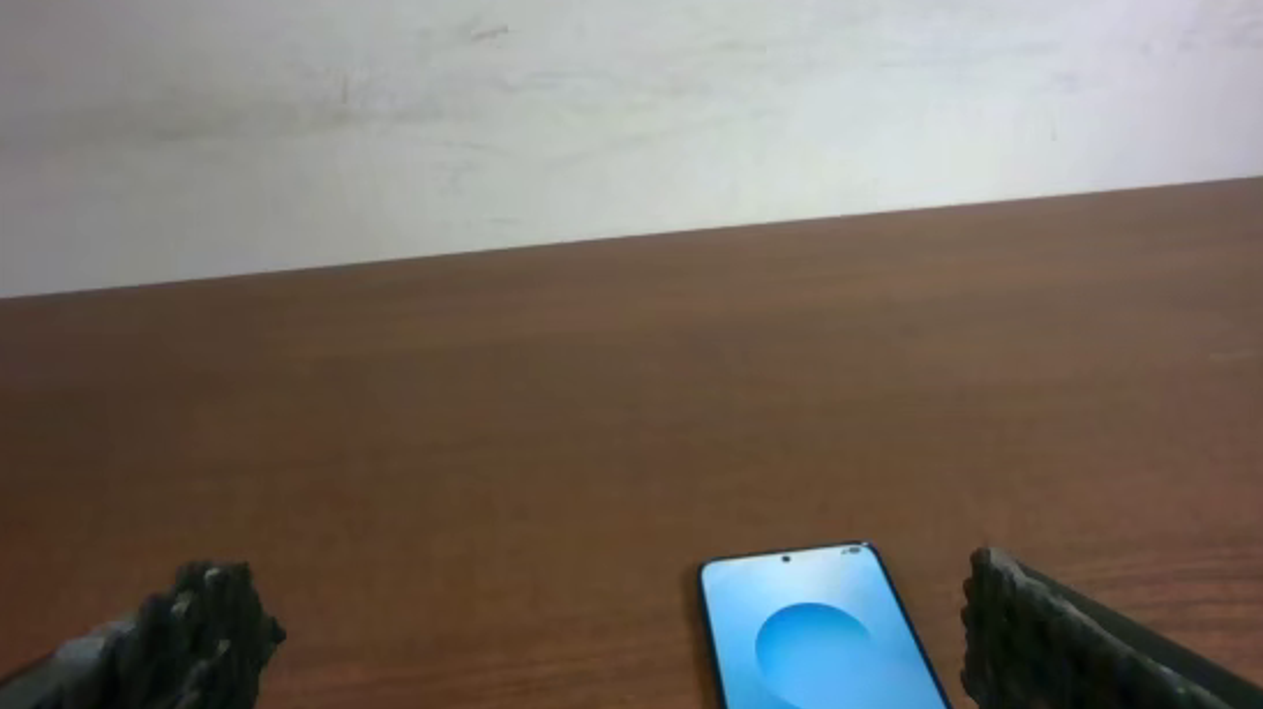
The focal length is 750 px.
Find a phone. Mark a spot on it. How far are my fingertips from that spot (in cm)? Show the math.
Where the fingertips would meet: pixel (612, 602), depth ≈ 9.5 cm
Phone: pixel (827, 680), depth ≈ 26.1 cm
Forward = object depth − fingertip depth = 26.1 − 9.5 = 16.6 cm
Right of the fingertips ≈ 7.3 cm
Down from the fingertips ≈ 8.6 cm
Distance = √(forward² + right² + down²) = √(16.6² + 7.3² + 8.6²) = 20.1 cm
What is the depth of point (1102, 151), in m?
0.607
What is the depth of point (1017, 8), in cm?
54.9
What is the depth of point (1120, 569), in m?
0.299
